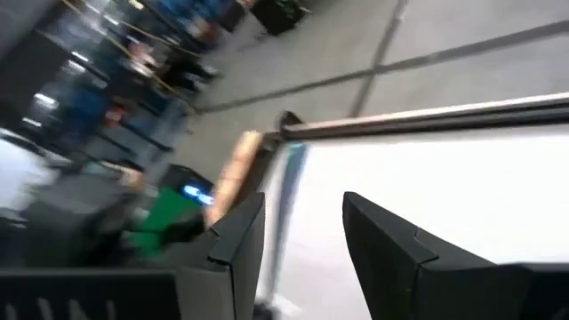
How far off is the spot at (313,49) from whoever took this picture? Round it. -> 278 cm.
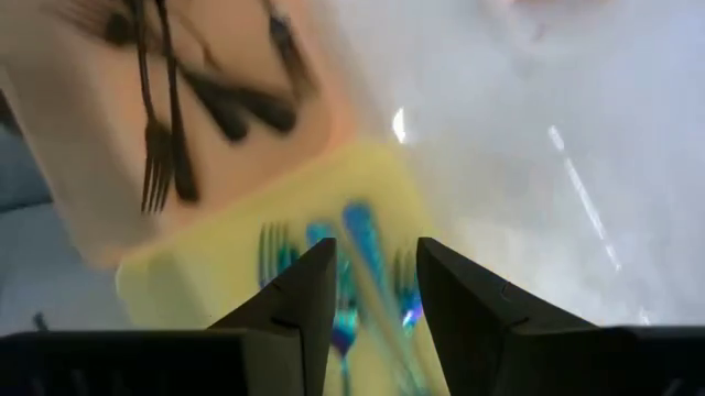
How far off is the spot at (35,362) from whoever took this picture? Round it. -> 3 cm.
